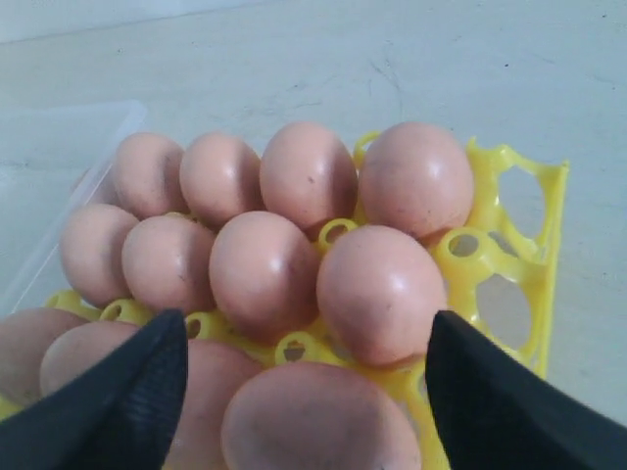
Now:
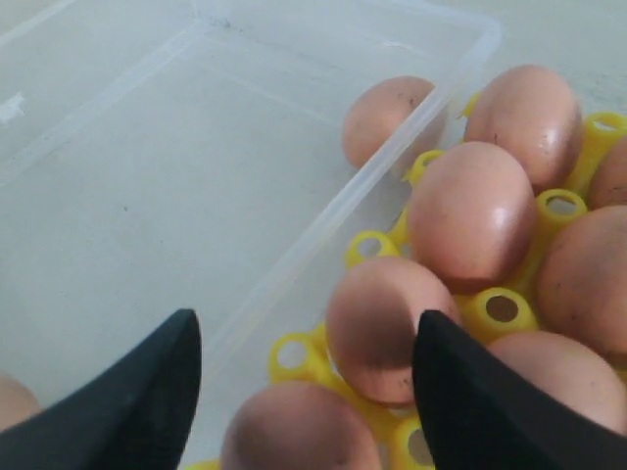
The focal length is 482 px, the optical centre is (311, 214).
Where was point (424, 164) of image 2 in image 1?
hidden
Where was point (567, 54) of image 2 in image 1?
[252, 93]
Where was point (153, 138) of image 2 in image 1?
out of view
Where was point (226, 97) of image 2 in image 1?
[21, 223]
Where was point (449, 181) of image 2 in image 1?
[65, 240]
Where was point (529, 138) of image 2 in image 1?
[136, 186]
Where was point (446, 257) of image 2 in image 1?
[86, 290]
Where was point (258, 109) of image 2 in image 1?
[42, 223]
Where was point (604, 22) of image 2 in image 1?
[279, 56]
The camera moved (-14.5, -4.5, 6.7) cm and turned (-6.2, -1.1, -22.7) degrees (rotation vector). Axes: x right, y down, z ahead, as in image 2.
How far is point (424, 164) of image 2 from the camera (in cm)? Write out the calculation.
In image 1: hidden, so can't triangulate
Depth by eye ≈ 19.9 cm
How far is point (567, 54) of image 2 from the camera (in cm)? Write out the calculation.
In image 1: (252, 93)
Lens distortion: small
Without the rotation = (252, 93) rotated by (6.2, 1.1, 22.7) degrees = (323, 25)
Parallax in x = 323 - 567 = -244 px
Pixels from centre = 323 - 311 = 12 px
Depth = (focal length * move right - pixels from centre * move ahead) / parallax = (482 * (-14.5) - 12 * 6.7) / (-244) = (-6989 - 80.4) / (-244) = -7069.4 / (-244) = 29.0 cm
